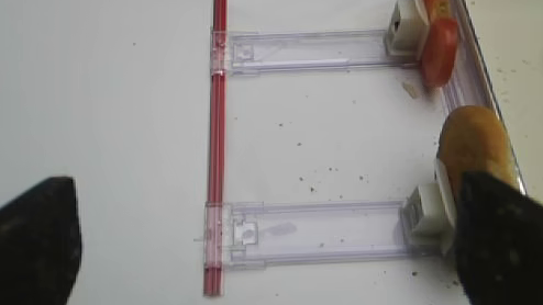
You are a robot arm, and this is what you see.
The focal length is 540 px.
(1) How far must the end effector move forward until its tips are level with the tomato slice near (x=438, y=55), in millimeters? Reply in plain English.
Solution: The tomato slice near (x=438, y=55): 226 mm.
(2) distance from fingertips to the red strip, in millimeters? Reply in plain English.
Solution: I'd put it at 237 mm.
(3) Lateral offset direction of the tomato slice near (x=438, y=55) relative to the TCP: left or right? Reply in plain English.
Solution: Should be right.
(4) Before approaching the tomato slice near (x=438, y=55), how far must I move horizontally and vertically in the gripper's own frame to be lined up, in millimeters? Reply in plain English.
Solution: Move 112 mm right and 37 mm down.
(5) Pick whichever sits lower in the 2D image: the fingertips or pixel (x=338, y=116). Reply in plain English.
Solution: The fingertips are lower in the 2D image.
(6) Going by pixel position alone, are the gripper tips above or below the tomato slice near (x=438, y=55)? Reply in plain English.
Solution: The gripper tips appear below the tomato slice near (x=438, y=55) in the picture.
